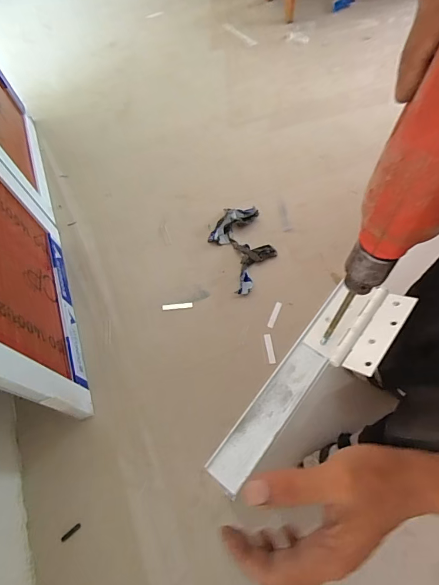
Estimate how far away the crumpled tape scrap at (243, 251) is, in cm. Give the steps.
Opposite edges: (216, 223), (252, 289)
Physical size ≈ 29.0 cm
Size in pixels = √((252 - 216)² + (289 - 223)²) = 75 px
Focal length ≈ 360 px
Distance from the camera = focal length · physical size / size in pixels = 360 · 29.0 / 75 = 139.2 cm
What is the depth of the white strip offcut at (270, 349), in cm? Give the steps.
Opposite edges: (266, 333), (272, 364)
Physical size ≈ 10.5 cm
Size in pixels = √((272 - 266)² + (364 - 333)²) = 32 px
Distance from the camera = focal length · physical size / size in pixels = 360 · 10.5 / 32 = 118.1 cm
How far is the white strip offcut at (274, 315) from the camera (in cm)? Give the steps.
Opposite edges: (279, 302), (269, 328)
Physical size ≈ 9.9 cm
Size in pixels = √((279 - 269)² + (328 - 302)²) = 28 px
Distance from the camera = focal length · physical size / size in pixels = 360 · 9.9 / 28 = 127.3 cm
